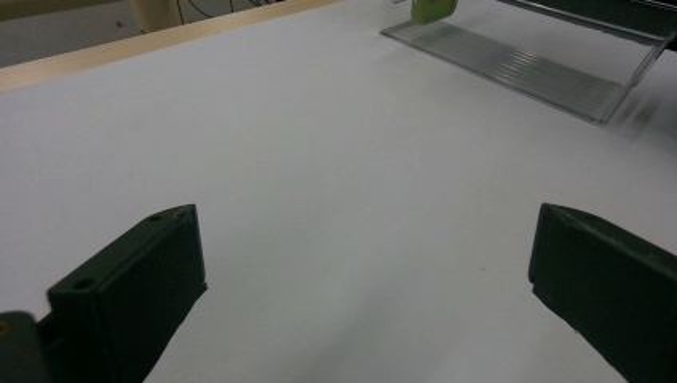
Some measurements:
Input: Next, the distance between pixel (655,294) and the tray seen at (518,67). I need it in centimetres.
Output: About 36.5 centimetres, straight-line.
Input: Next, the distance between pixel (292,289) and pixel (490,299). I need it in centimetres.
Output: About 10.5 centimetres, straight-line.
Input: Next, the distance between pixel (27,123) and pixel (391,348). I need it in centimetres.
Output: About 29.3 centimetres, straight-line.
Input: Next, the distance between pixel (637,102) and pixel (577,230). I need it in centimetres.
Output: About 36.5 centimetres, straight-line.
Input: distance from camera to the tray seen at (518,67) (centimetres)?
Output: Roughly 36.8 centimetres from the viewpoint.
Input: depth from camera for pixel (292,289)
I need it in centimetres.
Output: Close to 17.9 centimetres.
